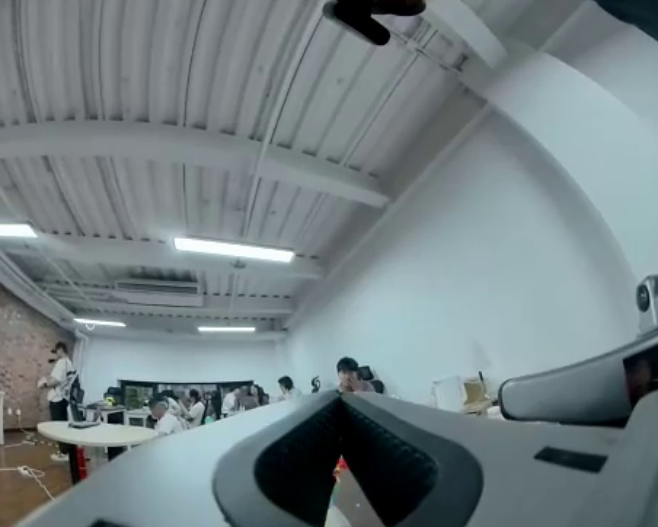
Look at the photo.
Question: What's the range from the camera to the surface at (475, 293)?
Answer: Looks like 150.1 cm.

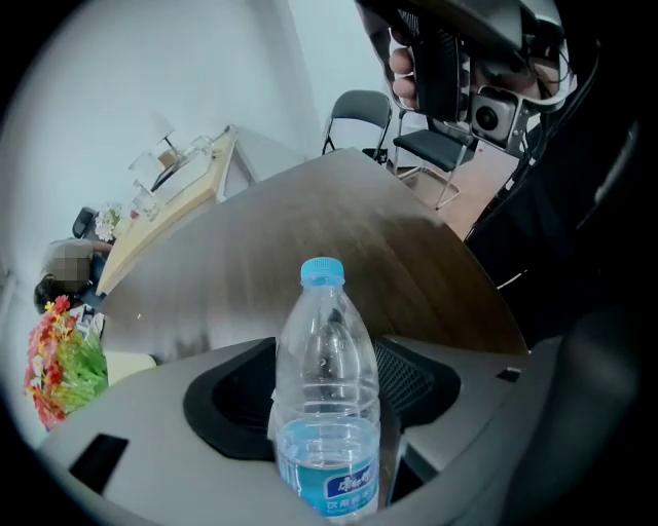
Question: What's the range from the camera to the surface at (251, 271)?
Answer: Looks like 21.5 cm.

